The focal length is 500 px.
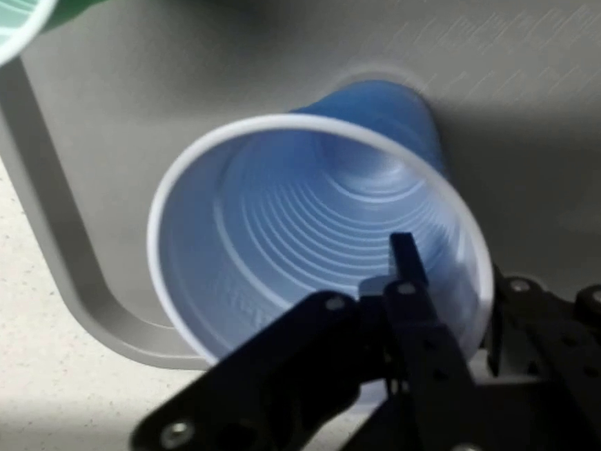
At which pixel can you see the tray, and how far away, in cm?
[119, 141], 26.5 cm

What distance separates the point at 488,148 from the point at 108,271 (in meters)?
0.226

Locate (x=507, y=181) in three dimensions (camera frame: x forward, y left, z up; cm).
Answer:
(23.1, -9.8, 2.1)

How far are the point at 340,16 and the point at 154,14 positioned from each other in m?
0.084

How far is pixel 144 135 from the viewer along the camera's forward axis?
10.23 inches

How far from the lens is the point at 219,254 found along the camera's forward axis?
17.7cm

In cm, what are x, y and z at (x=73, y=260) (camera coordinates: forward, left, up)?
(29.9, 12.8, -1.9)

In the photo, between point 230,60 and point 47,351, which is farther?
point 47,351

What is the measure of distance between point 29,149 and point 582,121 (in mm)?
268

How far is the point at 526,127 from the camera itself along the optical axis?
21.7cm

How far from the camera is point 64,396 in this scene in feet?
1.245

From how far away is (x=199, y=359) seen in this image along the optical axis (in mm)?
312

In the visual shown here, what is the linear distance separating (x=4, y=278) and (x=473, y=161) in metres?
0.292

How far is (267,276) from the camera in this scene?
190 millimetres

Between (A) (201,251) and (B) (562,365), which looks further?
(A) (201,251)

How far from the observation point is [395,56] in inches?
8.45

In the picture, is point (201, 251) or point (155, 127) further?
point (155, 127)

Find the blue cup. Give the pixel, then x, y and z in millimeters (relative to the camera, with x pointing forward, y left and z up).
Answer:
(303, 226), at (212, -1, 0)

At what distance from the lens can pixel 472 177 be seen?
23.3 centimetres
